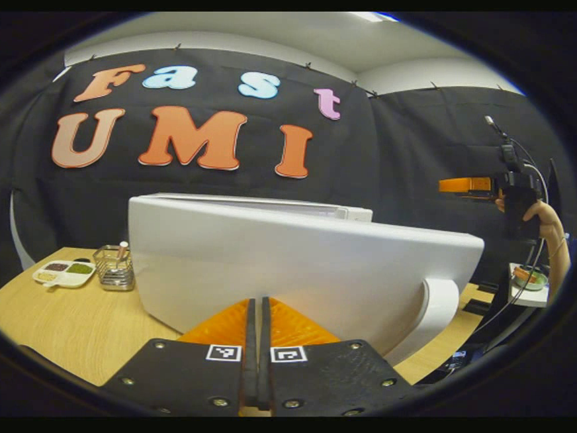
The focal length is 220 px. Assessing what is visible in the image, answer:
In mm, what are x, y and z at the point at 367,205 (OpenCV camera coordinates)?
(468, -73, 1185)

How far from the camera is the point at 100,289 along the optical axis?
29.0cm

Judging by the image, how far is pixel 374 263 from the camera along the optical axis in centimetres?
12.8

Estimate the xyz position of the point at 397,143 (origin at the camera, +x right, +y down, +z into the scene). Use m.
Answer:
(0.619, -0.451, 1.002)

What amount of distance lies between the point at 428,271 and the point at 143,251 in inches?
11.30

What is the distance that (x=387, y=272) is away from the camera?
126 mm

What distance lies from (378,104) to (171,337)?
1.566 metres

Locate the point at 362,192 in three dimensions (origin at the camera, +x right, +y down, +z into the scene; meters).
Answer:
(0.423, -0.150, 1.148)

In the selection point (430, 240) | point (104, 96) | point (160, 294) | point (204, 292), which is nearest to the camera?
point (430, 240)

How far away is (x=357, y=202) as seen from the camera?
3.725ft

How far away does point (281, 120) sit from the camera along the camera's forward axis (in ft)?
2.783

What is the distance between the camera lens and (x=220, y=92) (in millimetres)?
696

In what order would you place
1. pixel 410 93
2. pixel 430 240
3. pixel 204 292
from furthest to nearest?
pixel 410 93, pixel 204 292, pixel 430 240

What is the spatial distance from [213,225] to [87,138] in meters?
0.799

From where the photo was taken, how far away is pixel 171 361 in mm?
54

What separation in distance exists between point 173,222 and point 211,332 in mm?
131

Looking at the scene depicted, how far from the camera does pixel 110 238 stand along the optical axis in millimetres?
577

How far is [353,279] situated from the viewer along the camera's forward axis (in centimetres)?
13.4

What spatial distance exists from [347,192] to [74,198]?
124.7 centimetres

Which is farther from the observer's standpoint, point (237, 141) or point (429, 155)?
point (429, 155)

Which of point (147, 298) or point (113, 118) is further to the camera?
point (113, 118)

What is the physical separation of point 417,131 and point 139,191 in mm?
1367

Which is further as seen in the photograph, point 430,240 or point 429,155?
point 429,155
